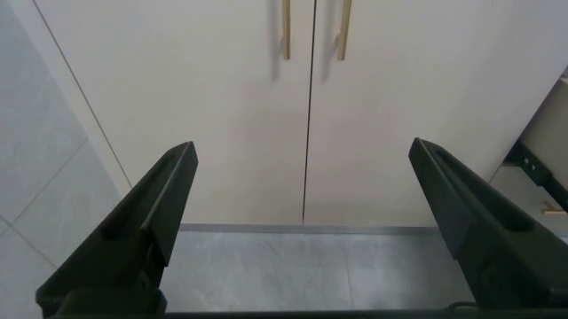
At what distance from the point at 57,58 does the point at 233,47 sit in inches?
10.75

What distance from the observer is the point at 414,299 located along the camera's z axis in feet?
2.315

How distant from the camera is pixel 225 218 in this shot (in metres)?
0.697

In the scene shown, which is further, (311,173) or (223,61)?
(311,173)

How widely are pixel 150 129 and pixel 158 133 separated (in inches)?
0.57

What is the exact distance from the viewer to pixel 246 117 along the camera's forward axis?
0.491 meters

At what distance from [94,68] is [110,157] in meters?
0.208

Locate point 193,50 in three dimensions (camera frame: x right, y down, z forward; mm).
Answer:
(-129, -160, 415)

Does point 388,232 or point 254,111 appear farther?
point 388,232

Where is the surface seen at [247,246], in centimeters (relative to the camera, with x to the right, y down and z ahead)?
(-10.2, 23.6, 80.2)

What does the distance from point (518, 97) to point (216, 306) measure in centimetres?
75.1

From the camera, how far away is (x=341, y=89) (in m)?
0.454

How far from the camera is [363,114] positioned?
48.6 cm

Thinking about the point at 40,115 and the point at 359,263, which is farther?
the point at 359,263

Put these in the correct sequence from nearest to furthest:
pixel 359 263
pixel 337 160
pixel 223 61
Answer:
pixel 223 61 → pixel 337 160 → pixel 359 263

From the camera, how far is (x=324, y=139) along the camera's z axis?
0.522 metres

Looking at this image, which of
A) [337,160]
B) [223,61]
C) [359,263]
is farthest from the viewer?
[359,263]

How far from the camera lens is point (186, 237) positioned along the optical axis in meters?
0.819

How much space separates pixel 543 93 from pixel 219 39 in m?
0.510

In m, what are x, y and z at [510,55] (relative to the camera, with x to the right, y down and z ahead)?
(0.327, -0.153, 0.415)

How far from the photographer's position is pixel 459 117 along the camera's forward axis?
0.488 meters

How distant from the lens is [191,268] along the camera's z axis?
76.4 centimetres

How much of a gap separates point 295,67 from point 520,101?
1.218 ft
